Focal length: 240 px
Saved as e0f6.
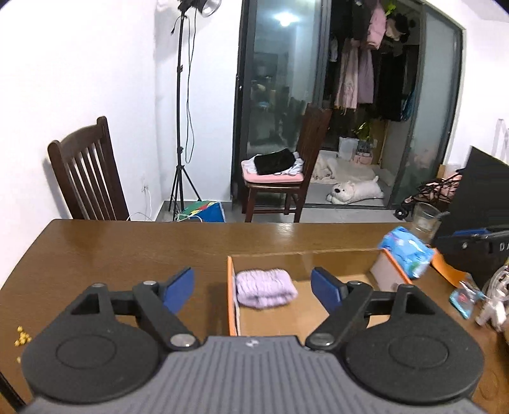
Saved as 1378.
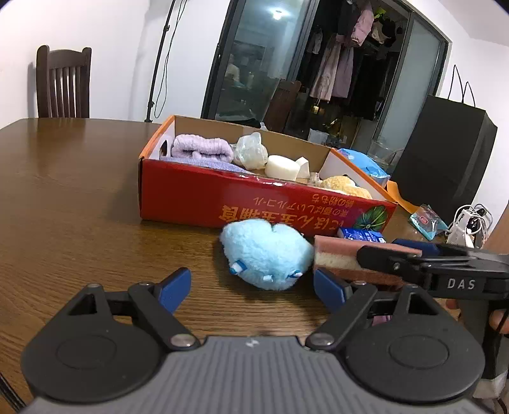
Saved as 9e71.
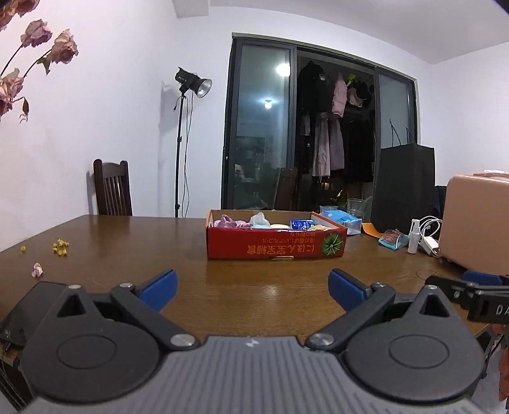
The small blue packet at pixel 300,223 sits 0.68 meters from the camera.
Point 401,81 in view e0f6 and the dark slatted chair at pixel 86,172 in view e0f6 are 3.61 meters apart.
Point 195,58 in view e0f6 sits 1.35 meters from the camera.
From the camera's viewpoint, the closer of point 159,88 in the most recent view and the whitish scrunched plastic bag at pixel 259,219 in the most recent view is the whitish scrunched plastic bag at pixel 259,219 in the most recent view.
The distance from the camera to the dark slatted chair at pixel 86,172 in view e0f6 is 0.70 meters.
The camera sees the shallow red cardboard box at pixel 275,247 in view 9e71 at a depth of 0.51 meters.
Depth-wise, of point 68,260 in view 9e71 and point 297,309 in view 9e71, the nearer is point 297,309 in view 9e71.
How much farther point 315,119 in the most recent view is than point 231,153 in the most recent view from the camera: 1.14 meters.
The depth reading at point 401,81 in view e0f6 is 2.46 meters.
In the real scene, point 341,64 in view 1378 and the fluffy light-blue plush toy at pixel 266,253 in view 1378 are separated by 3.27 meters, point to point.
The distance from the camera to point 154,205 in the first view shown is 1.69 meters.
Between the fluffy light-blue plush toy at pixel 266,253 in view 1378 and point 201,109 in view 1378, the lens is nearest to the fluffy light-blue plush toy at pixel 266,253 in view 1378.
